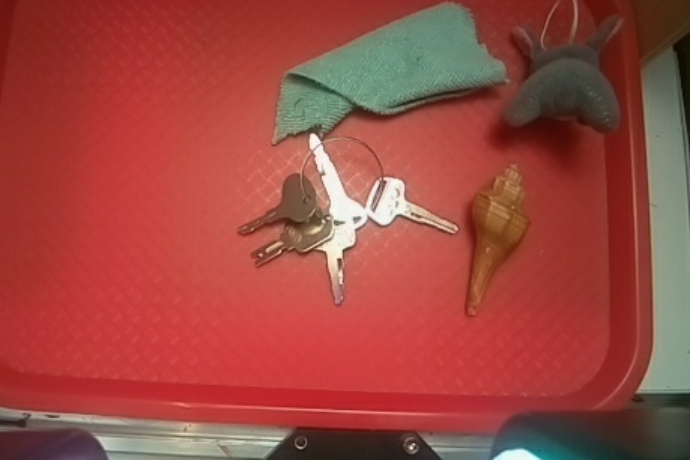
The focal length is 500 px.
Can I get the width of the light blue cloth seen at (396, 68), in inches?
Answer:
I'd estimate 2.0 inches.
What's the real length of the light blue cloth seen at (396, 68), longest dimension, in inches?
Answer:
Around 4.9 inches, longest side.
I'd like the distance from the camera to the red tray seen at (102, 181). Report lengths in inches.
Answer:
About 11.6 inches from the camera.
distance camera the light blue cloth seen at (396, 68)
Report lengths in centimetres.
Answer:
The light blue cloth seen at (396, 68) sits about 29.3 centimetres away.
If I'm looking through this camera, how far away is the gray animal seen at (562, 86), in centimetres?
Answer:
Roughly 25.8 centimetres from the viewpoint.
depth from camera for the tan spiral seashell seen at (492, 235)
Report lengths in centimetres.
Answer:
The tan spiral seashell seen at (492, 235) sits about 27.6 centimetres away.
